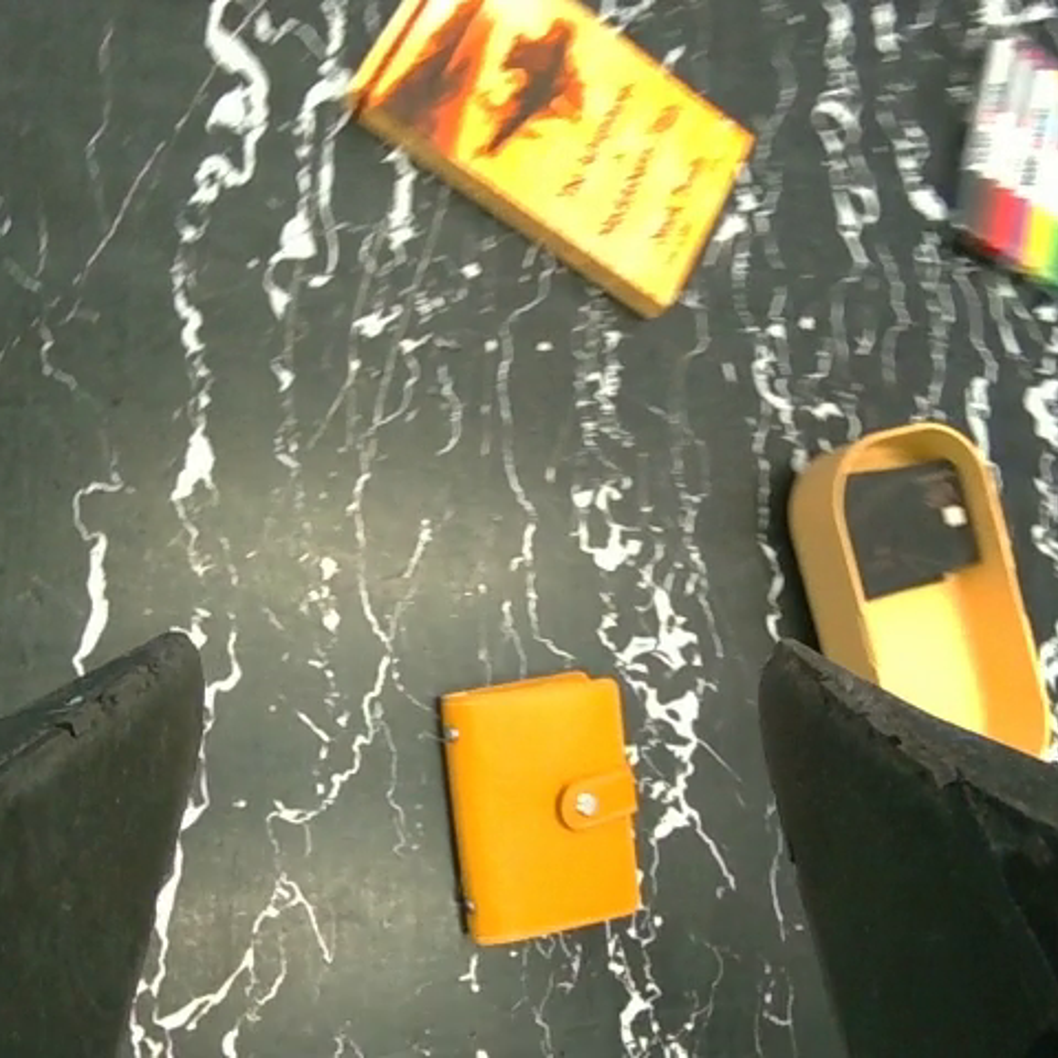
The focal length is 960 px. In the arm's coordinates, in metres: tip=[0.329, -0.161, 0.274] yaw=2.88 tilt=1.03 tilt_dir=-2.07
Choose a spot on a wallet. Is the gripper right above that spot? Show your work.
Wallet: at (541, 781)
Spot straight below the gripper: (254, 647)
Offset right in the picture: about 0.119 m
Offset up in the picture: about -0.056 m
Picture right, in the arm's axes = (cos(yaw), sin(yaw)) = (cos(2.88), sin(2.88)) = (-0.966, 0.259)
Picture up, in the arm's axes = (-sin(yaw), cos(yaw)) = (-0.259, -0.966)
Move = offset right * picture right + offset up * picture up = 0.119 * (-0.966, 0.259) + (-0.056) * (-0.259, -0.966) = (-0.100, 0.085) m
New position = tip + move = (0.329, -0.161) + (-0.100, 0.085) = (0.229, -0.076) m
Length of the move = sqrt((-0.100)^2 + 0.085^2) = 0.131 m
Lined up (within 0.02 m)? 0.131 >= 0.02, so no
